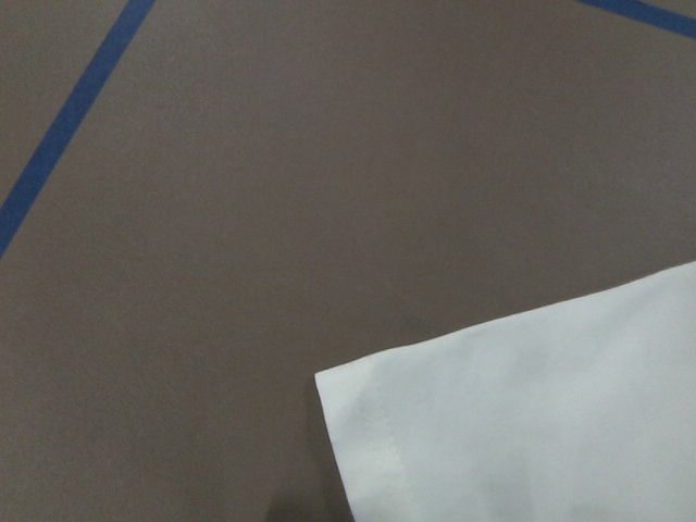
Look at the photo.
Give the depth of the surface at <10, 317> relative to the camera. A rough figure will do. Use a full sentence.

The surface at <10, 317> lies at roughly 17 cm from the camera.

What is the distance between the surface at <489, 225> and the surface at <513, 216>, measured point to point? A rough figure will do. Use a full sentence.

The real-world distance between the surface at <489, 225> and the surface at <513, 216> is approximately 1 cm.

Distance of the surface at <53, 56> from the lens? A rough figure will do. Use a full sentence.

Looking through the camera, the surface at <53, 56> is about 20 cm away.

